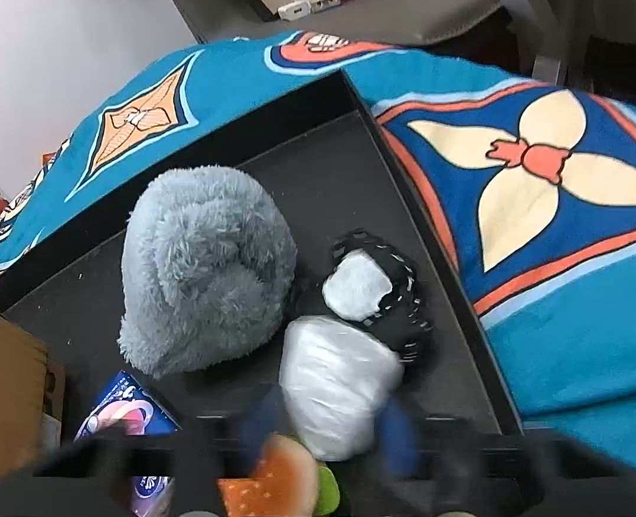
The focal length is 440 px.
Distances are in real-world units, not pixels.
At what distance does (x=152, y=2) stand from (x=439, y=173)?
151.9 centimetres

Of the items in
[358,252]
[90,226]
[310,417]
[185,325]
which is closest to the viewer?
[310,417]

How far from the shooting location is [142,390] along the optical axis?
0.190 metres

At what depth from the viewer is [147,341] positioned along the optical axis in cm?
16.7

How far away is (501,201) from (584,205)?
41 mm

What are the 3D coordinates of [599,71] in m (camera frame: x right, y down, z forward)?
(0.391, -0.271, 0.487)

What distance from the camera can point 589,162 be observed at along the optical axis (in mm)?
187

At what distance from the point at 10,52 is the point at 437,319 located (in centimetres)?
150.0

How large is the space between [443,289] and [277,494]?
104 millimetres

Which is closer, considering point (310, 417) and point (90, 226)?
point (310, 417)

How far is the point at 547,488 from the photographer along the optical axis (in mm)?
58

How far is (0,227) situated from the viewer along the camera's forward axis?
19.16 inches

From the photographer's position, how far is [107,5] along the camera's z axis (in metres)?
1.181

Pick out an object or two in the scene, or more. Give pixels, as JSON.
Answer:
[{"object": "black tray", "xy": [435, 252]}]

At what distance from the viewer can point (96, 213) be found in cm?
29.3

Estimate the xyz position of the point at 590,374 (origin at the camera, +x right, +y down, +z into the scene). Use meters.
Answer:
(0.099, 0.041, 0.134)

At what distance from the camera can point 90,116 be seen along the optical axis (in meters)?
0.544

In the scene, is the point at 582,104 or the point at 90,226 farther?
the point at 90,226
